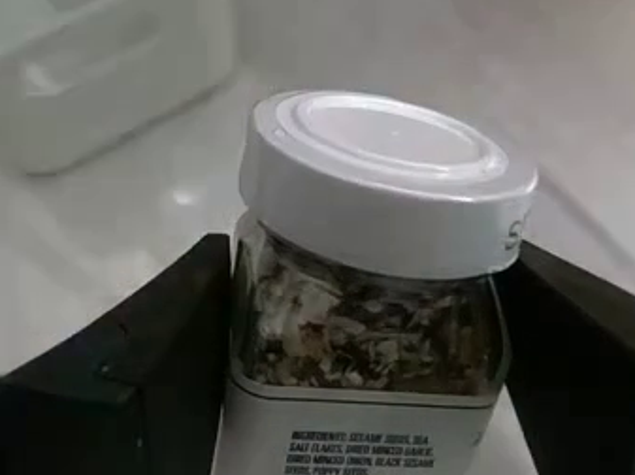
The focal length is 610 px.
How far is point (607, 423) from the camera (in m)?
0.068
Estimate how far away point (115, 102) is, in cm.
26.3
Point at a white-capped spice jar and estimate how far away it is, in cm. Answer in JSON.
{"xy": [387, 193], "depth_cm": 7.6}
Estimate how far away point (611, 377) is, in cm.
6.7
